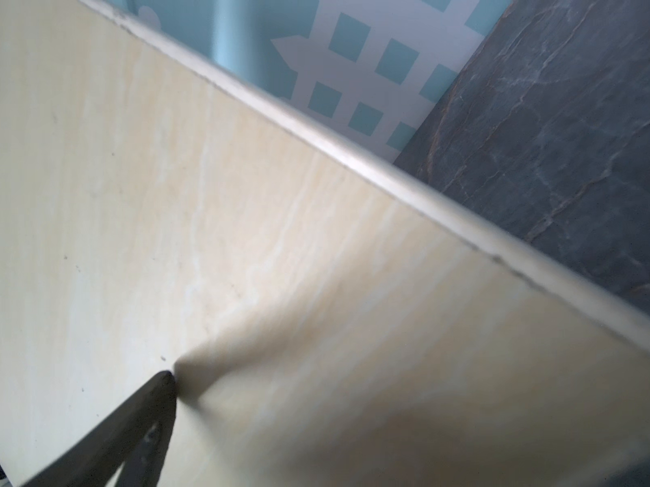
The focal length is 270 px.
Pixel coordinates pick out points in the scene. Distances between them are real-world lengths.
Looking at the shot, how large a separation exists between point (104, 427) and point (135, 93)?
8.0 centimetres

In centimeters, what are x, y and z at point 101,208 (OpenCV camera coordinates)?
(-7.4, -1.1, 8.4)

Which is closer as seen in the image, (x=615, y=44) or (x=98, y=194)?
(x=98, y=194)

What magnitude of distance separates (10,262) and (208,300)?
0.123 meters

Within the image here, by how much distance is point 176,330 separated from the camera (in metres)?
0.086

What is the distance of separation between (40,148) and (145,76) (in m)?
0.062

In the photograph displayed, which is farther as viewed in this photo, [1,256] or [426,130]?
[426,130]

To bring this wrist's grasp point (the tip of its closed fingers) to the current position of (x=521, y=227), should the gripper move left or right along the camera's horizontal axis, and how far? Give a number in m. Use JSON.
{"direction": "right", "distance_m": 0.110}

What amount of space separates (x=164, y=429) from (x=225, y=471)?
0.027 meters

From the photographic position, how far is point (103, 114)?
0.240 ft

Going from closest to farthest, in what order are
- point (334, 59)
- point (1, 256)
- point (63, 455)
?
point (63, 455)
point (1, 256)
point (334, 59)

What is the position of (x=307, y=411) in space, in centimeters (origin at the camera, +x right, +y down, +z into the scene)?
(-0.5, 4.2, 7.4)

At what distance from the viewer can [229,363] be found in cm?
8.1

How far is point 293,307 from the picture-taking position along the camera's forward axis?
2.62 inches

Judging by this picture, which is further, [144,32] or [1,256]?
[1,256]

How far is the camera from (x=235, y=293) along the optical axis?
0.238 ft

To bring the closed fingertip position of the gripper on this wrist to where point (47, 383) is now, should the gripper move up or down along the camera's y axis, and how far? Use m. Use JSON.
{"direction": "down", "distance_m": 0.023}

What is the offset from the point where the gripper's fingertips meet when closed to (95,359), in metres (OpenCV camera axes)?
(-0.093, -0.002, 0.015)

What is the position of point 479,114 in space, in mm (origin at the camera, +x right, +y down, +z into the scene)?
(114, -90, 210)

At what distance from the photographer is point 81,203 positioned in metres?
0.088

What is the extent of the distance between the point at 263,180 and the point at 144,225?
0.047 m

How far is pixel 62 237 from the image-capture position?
9.8cm

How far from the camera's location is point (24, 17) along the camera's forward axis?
0.242 feet

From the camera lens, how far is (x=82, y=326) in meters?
0.109

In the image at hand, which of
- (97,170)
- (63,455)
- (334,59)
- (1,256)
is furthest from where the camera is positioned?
(334,59)

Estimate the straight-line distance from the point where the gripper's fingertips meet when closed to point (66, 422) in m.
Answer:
0.150

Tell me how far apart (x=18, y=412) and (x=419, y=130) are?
39.2cm
